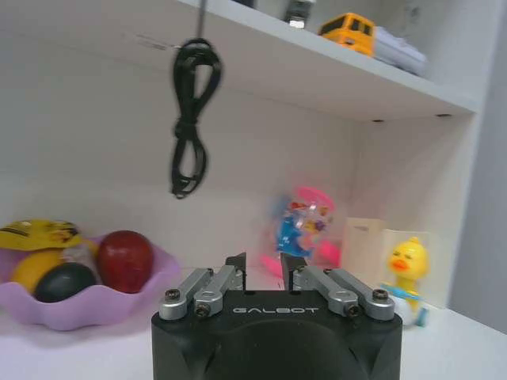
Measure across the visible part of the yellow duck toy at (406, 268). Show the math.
Actual size ~ 8.7 cm
Edge pixels: (399, 287), (418, 238)
Size in pixels = sqrt((418 - 399)**2 + (287 - 238)**2) = 53 px
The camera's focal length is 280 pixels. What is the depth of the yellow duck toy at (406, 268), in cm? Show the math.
Depth = focal length * actual size / size in pixels = 280 * 8.7 / 53 = 46.0 cm
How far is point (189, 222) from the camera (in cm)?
52.1
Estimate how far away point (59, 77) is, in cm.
40.2
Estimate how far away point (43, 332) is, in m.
0.302
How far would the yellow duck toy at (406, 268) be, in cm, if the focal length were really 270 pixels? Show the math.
Depth = focal length * actual size / size in pixels = 270 * 8.7 / 53 = 44.3 cm
